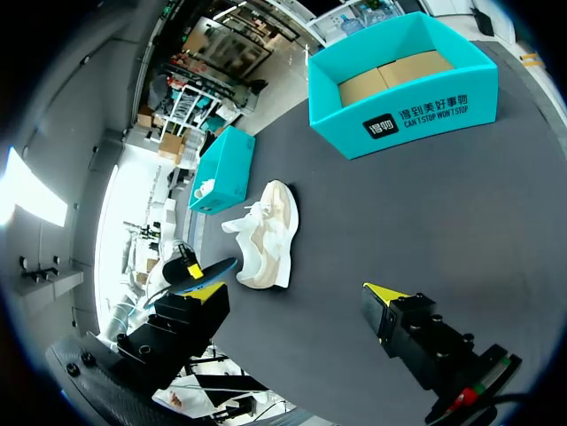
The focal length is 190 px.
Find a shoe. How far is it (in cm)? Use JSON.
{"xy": [267, 230], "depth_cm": 42.3}
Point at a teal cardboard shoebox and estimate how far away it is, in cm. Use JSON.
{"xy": [375, 77], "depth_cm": 37.1}
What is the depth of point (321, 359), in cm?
33.0
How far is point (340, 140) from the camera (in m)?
0.334
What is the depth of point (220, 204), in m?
0.751
